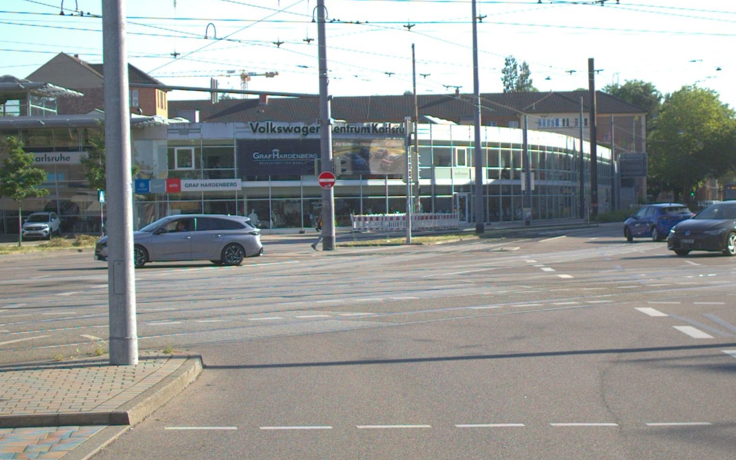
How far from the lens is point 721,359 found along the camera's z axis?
1707 cm

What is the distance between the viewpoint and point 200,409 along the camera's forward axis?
41.9 feet

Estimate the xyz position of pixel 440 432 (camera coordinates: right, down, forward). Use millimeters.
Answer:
(516, 1431, 11538)

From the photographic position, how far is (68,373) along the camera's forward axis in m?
14.3

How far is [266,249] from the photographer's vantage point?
45247 mm

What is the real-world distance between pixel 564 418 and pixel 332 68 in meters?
44.5

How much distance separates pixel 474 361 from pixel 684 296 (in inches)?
393

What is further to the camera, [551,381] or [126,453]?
[551,381]

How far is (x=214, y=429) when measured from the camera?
11.5 metres

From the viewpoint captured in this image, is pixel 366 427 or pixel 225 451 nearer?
pixel 225 451

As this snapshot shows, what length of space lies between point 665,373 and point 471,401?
3.12 m

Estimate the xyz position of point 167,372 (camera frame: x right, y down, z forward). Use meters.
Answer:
(-1.77, 1.25, 14.36)

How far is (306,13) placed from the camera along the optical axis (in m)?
31.4

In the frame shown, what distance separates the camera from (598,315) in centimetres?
2234

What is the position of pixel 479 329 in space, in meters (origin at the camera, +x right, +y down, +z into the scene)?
(1.39, 1.23, 20.18)

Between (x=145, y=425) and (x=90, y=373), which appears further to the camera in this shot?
(x=90, y=373)

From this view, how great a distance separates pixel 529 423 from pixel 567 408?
118 cm

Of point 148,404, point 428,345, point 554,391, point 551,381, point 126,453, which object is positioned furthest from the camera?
point 428,345

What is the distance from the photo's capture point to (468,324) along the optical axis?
20.9 meters

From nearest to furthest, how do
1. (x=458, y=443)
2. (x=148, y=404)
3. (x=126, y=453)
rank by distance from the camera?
(x=126, y=453), (x=458, y=443), (x=148, y=404)

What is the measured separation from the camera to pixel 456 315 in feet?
73.4

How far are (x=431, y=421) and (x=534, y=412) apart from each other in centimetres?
102

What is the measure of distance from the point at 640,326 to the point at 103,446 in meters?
11.4
